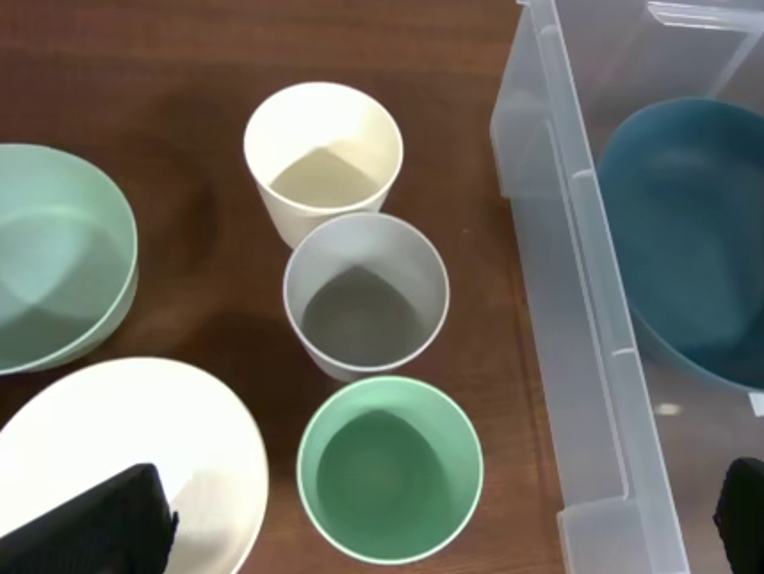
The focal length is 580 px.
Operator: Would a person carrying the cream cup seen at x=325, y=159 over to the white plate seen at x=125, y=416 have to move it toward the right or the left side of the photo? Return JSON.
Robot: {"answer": "left"}
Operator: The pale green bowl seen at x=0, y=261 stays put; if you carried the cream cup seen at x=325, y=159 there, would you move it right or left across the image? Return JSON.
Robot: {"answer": "left"}
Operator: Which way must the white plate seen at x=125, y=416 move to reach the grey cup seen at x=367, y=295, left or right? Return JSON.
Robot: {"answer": "right"}
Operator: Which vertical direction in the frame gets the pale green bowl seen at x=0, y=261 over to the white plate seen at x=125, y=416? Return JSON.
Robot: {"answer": "down"}
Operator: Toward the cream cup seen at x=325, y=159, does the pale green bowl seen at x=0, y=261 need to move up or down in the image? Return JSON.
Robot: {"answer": "up"}
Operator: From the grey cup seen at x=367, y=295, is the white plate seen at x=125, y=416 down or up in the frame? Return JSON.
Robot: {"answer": "down"}
